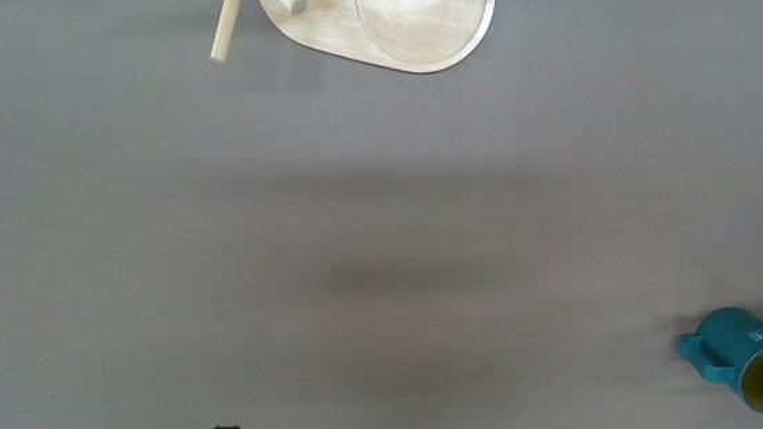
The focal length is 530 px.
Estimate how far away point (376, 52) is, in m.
0.491
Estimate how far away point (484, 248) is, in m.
0.563
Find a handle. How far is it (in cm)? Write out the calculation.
Position in the image: (696, 353)
Edge pixels: (681, 338), (730, 383)
Span in pixels = sqrt((730 - 681)^2 + (383 - 338)^2) = 67 px
True span: about 7.1 cm
Distance = focal length * true span / span in pixels = 530 * 7.1 / 67 = 56.2 cm
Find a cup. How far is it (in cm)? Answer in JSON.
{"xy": [736, 350], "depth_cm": 53.8}
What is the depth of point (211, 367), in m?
0.592
